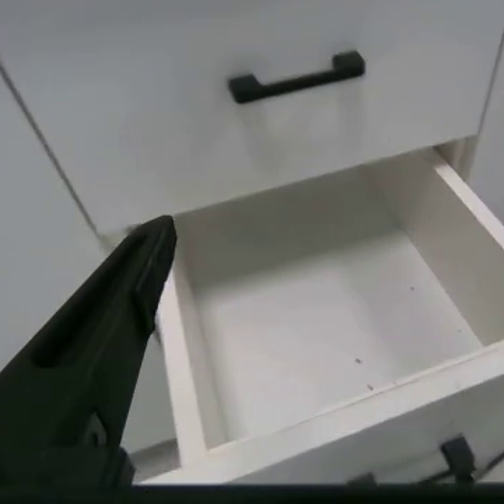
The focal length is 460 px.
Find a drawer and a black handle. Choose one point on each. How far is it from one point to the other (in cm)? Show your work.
Drawer: pixel (119, 67), depth ≈ 31.3 cm
Black handle: pixel (247, 90), depth ≈ 34.2 cm
Gap in the image plane ≈ 8.3 cm
Depth gap = 34.2 - 31.3 = 2.9 cm
Total distance = √(gap in the image plane² + depth gap²) = √(8.3² + 2.9²) = 8.8 cm
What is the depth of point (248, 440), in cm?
29.2
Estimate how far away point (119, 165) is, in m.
0.36
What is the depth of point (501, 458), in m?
0.55
